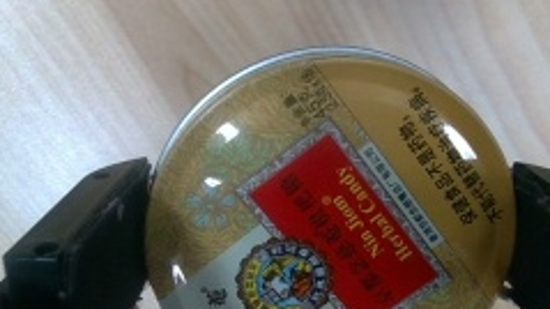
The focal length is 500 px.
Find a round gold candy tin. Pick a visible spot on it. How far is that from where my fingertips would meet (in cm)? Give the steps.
Where the fingertips would meet: at (314, 199), depth ≈ 11.2 cm
Round gold candy tin: at (332, 217), depth ≈ 8.5 cm
Ahead = object depth − fingertip depth = 8.5 − 11.2 = -2.7 cm
Right of the fingertips ≈ 0.1 cm
Down from the fingertips ≈ 0.2 cm
Distance = √(ahead² + right² + down²) = √((-2.7)² + 0.1² + 0.2²) = 2.7 cm
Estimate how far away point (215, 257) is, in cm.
8.7
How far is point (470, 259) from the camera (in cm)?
8.8
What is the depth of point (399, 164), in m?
0.08
